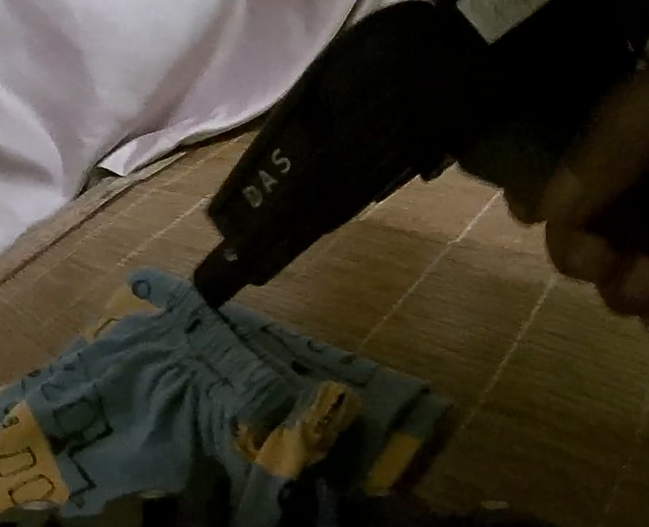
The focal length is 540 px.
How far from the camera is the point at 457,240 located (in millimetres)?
249

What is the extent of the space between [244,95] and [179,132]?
69 millimetres

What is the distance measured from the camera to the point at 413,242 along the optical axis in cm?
25.6

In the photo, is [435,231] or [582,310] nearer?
[582,310]

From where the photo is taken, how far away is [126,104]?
0.441 m

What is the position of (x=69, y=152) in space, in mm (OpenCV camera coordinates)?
(-220, -104, 430)

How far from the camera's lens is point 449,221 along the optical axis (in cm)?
26.6

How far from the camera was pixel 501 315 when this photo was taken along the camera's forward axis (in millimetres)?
197

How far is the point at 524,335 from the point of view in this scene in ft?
0.604

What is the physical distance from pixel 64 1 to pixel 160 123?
5.92 inches

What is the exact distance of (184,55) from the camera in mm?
448

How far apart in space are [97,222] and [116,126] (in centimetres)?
11.1

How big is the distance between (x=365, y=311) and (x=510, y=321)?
60 mm

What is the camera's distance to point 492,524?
81 millimetres

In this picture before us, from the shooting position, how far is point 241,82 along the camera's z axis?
1.559ft

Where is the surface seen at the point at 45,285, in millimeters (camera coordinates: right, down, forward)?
(-182, 10, 320)

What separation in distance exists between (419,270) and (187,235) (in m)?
0.152

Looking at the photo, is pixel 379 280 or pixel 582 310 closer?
pixel 582 310

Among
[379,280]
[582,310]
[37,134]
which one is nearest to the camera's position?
[582,310]

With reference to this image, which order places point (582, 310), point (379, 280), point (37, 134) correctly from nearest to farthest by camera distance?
point (582, 310) < point (379, 280) < point (37, 134)

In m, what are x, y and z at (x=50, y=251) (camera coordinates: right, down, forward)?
(-0.202, -0.014, 0.364)

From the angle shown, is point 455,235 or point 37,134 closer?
point 455,235

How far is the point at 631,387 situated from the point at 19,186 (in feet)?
1.514
